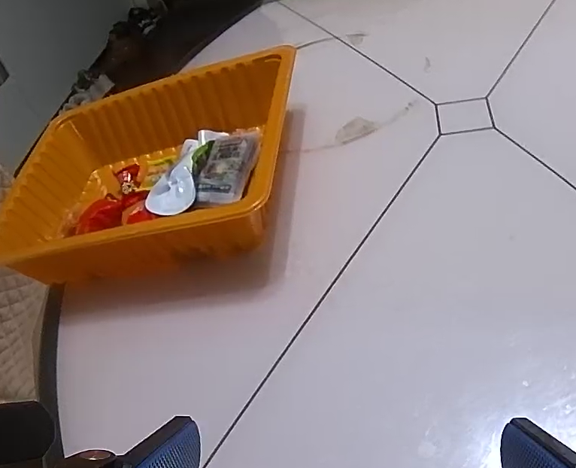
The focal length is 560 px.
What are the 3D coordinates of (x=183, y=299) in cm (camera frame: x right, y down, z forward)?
(-7.8, 4.7, 40.9)

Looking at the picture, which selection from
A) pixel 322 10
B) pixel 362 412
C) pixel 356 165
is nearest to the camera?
pixel 362 412

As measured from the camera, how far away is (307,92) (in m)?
0.550

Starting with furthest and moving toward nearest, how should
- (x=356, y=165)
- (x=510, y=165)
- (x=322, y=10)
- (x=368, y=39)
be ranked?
(x=322, y=10) > (x=368, y=39) > (x=356, y=165) > (x=510, y=165)

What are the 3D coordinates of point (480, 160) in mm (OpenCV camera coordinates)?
(144, -58, 408)

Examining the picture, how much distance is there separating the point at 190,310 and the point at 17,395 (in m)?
0.651

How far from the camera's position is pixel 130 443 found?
337 mm

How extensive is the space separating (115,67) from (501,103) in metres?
2.676

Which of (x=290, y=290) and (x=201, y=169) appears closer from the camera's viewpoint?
(x=290, y=290)

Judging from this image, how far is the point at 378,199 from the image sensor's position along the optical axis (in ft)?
1.356

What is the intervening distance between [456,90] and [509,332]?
0.847 feet

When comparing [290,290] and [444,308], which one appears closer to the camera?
[444,308]

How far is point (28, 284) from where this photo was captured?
1054mm

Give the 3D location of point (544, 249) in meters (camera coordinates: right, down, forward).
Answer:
(0.164, 0.008, 0.334)

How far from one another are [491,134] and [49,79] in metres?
2.465

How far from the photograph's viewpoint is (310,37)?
0.641 m

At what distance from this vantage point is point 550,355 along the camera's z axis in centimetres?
28.4

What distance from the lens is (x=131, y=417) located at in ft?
1.156

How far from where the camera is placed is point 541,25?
0.524 meters

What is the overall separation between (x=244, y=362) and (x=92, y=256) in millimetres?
153

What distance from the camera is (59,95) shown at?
2.477 metres

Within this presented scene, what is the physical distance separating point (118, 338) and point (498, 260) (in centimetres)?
27.8

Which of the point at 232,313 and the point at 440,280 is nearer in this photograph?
the point at 440,280
